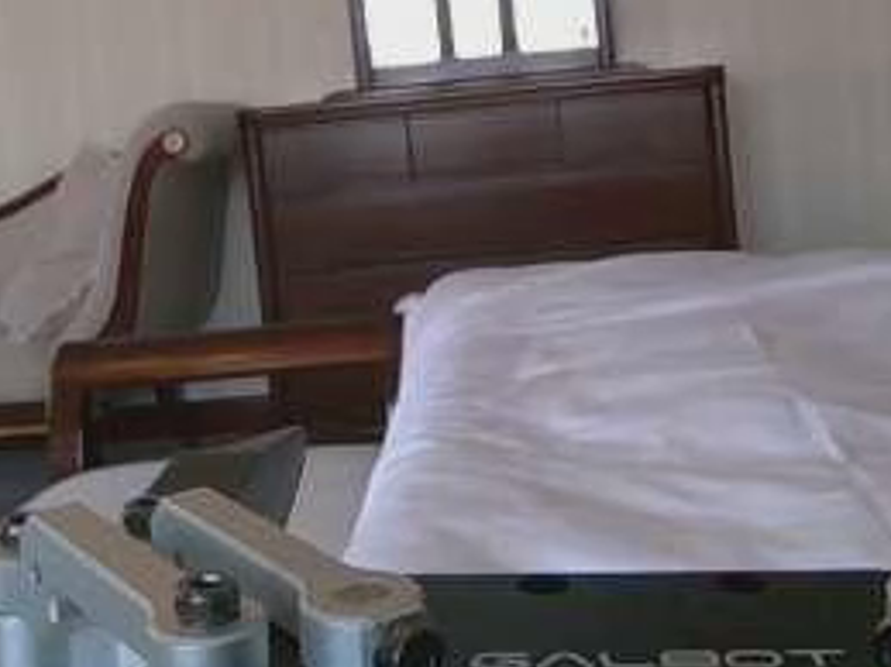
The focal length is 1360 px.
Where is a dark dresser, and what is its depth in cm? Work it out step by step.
Position in the image: (387, 194)
Edge pixels: (255, 216), (727, 163)
Span in the image = √((727 - 255)² + (216 - 163)²) = 475 px
True span ≈ 111.8 cm
Distance from the camera = focal length × true span / span in the image = 1360 × 111.8 / 475 = 320.1 cm
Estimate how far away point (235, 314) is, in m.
3.560
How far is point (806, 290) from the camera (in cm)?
138.5
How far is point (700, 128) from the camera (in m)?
3.206
